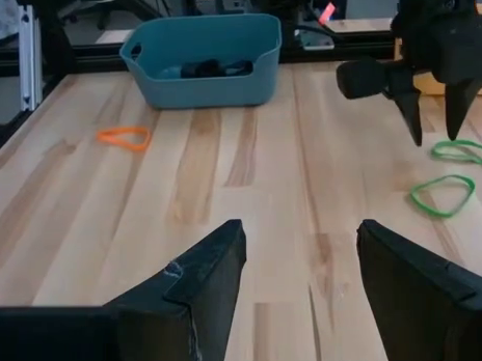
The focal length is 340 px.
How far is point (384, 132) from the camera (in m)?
0.412
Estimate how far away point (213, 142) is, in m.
0.409
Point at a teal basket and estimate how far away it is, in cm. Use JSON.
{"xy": [173, 42], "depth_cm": 51.6}
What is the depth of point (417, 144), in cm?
36.9
